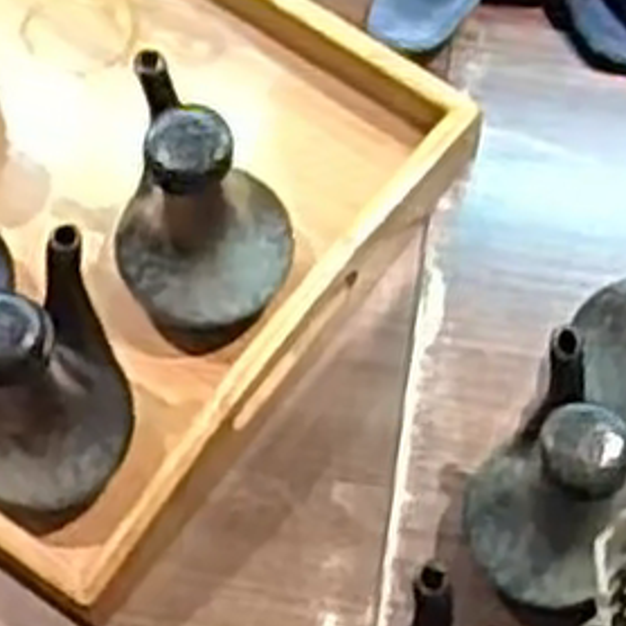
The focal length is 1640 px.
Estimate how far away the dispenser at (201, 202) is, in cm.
60.8
